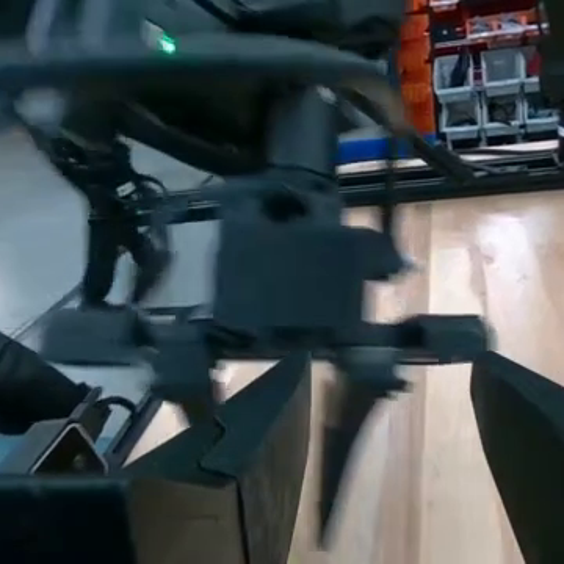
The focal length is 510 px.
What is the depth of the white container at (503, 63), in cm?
205.1
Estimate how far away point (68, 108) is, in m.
0.165
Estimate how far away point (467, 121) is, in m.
2.309
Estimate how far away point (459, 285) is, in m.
0.431
